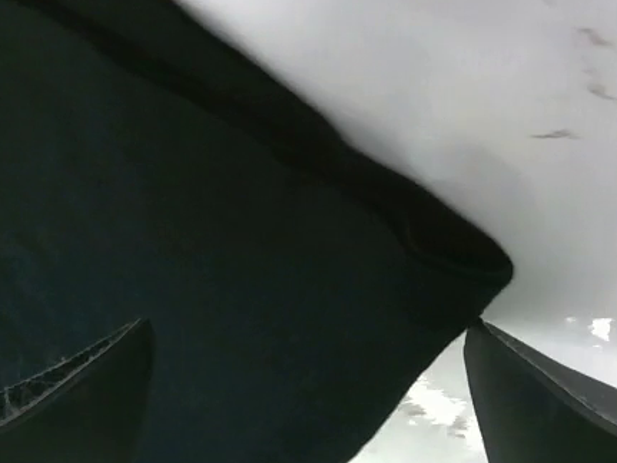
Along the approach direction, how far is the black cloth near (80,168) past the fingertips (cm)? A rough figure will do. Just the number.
7
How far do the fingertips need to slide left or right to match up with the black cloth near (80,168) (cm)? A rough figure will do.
left by 8
